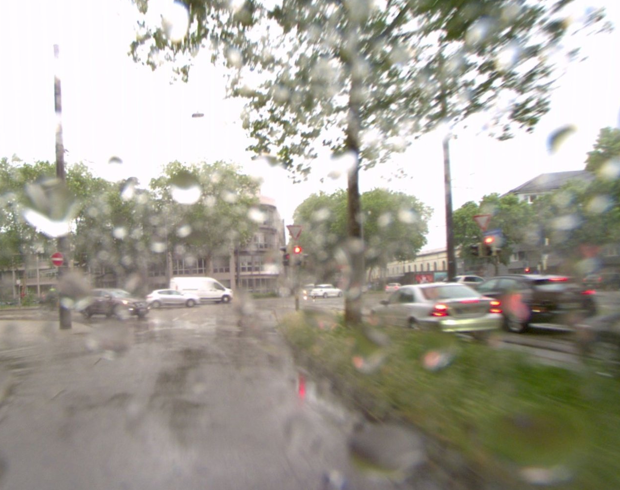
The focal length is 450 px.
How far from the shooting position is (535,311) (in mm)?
12733

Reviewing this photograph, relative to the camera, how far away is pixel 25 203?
4455 cm

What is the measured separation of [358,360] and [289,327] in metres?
5.60

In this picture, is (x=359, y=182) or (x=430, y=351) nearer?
(x=430, y=351)

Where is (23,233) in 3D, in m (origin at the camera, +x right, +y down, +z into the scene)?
(-35.03, -1.72, 48.49)

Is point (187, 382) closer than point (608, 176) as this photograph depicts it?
Yes

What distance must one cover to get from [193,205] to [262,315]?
37083 millimetres

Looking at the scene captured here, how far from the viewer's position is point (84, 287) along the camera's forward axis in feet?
175

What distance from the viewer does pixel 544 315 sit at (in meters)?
12.7

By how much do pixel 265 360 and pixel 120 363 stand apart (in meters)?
3.29

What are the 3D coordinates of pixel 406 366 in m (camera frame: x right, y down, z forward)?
(1.33, 1.84, 7.09)

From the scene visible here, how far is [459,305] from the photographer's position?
36.1ft

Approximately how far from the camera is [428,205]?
8749 centimetres

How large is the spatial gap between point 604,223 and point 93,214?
216 ft

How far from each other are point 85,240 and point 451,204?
49611mm

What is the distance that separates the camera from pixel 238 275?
75.8 m

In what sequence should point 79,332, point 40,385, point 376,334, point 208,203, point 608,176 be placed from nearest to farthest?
point 40,385
point 376,334
point 79,332
point 608,176
point 208,203

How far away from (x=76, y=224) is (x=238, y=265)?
27.6 meters

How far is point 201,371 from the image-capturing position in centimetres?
835

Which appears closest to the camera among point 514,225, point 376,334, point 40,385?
point 40,385

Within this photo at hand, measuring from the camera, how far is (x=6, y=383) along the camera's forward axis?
24.6 feet

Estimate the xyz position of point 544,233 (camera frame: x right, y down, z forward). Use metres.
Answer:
(31.04, -1.10, 73.40)

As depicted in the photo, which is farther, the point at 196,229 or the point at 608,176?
the point at 196,229
